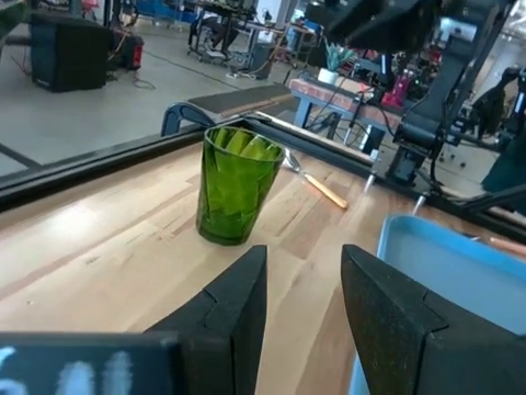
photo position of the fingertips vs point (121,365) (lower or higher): Higher
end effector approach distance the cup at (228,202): 10.1 in
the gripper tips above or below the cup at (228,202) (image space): Below
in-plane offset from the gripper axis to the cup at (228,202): Left by 2.4 in and down by 3.0 in
